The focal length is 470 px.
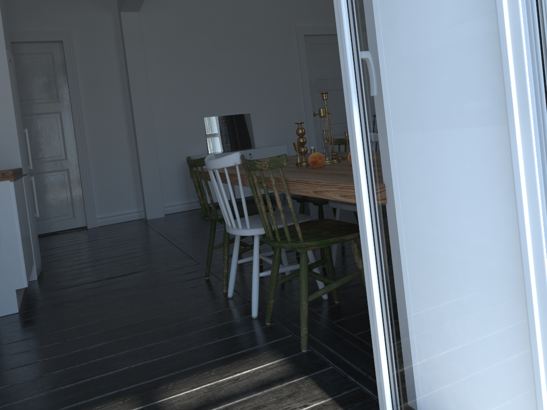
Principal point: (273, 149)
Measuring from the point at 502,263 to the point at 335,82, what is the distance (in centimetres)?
1057

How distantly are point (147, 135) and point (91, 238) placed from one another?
149 centimetres

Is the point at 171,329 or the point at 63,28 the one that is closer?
the point at 171,329

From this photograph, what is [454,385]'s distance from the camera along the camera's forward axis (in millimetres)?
13240

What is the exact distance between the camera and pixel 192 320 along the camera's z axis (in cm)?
243

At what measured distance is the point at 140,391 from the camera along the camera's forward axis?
179 cm

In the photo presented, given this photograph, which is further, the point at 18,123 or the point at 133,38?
the point at 133,38

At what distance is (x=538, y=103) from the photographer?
81 centimetres

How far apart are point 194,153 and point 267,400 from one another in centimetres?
504

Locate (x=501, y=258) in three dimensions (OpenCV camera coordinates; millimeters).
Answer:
(7168, 3428, 14764)

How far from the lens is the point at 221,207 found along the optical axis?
256 cm

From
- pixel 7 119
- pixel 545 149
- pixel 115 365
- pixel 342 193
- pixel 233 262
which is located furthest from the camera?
pixel 7 119

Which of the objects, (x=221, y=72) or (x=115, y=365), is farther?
(x=221, y=72)

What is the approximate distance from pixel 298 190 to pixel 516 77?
3.79ft

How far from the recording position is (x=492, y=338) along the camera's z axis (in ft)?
45.8

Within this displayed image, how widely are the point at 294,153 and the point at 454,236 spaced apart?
391 inches

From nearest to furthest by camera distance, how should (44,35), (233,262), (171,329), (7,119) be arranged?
(171,329), (233,262), (7,119), (44,35)

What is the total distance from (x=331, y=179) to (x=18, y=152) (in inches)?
113

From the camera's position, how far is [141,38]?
6018 millimetres

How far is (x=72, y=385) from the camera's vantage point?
1.90 metres

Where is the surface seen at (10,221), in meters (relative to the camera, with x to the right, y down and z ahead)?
(-1.62, 0.45, 2.89)

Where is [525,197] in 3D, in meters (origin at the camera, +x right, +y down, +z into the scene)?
(0.44, 0.08, 0.82)

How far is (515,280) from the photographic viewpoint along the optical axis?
1453 cm
